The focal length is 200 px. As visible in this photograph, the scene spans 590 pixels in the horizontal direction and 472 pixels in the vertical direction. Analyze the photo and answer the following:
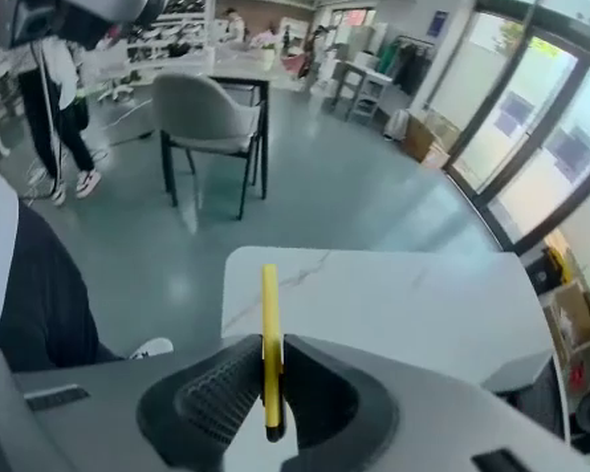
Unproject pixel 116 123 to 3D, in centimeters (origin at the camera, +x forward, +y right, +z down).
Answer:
(159.0, -202.6, -130.9)

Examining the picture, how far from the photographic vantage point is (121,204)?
107.4cm

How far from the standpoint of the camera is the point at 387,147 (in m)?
2.56

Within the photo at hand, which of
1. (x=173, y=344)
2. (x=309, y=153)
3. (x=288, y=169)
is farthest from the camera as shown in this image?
(x=309, y=153)

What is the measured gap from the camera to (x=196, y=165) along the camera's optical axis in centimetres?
145.9

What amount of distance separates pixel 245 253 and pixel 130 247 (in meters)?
1.16

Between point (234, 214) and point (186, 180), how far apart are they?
1.611 ft

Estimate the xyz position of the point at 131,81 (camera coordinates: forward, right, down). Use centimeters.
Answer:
(236.6, -288.0, -283.8)

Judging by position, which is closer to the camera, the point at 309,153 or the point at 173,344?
the point at 173,344

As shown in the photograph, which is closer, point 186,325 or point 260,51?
point 186,325

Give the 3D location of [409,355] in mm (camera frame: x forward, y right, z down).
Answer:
(185, 125, 129)

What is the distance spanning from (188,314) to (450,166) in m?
3.60

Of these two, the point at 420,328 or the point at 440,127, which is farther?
the point at 440,127

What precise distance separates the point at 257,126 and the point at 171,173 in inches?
22.58

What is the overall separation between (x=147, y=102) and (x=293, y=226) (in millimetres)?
2703

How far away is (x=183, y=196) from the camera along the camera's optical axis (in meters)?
1.24

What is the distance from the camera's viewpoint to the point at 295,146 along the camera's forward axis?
1.98 metres

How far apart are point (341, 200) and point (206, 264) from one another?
3.731ft

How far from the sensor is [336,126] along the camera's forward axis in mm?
2589

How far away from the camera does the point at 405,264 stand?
0.852ft

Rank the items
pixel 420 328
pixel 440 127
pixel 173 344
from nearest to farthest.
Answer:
pixel 420 328 → pixel 173 344 → pixel 440 127

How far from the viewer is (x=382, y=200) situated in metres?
1.76

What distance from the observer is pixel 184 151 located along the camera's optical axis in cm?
152.3
